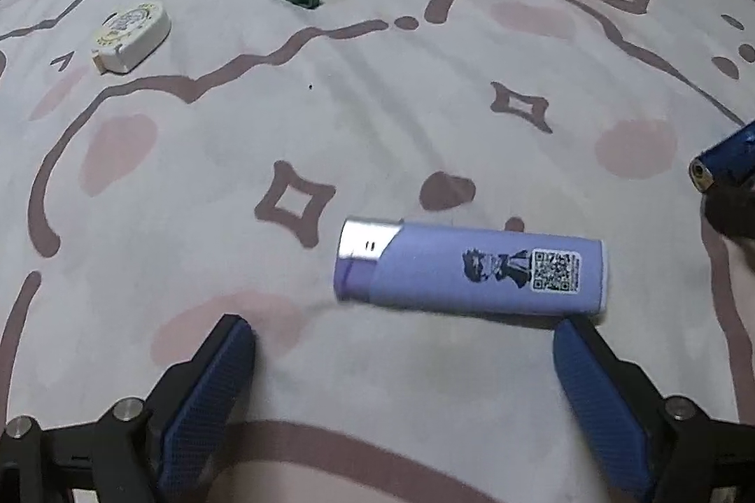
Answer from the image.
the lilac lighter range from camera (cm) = 11.7
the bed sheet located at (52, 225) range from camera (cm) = 13.9
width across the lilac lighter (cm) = 2.3
